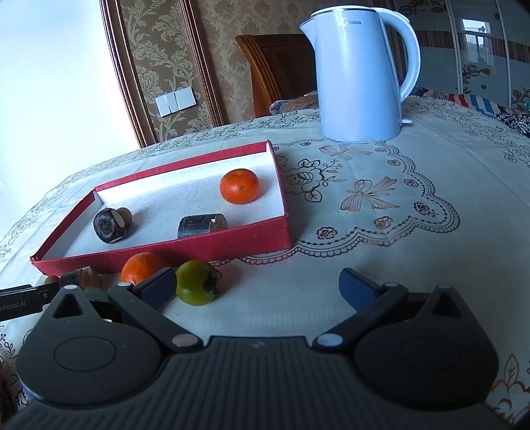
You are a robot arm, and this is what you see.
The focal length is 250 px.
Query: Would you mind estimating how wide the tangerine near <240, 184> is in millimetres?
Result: 44 millimeters
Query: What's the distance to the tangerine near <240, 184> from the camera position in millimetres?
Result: 261 millimeters
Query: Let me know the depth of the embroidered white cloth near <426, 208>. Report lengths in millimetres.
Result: 199 millimeters
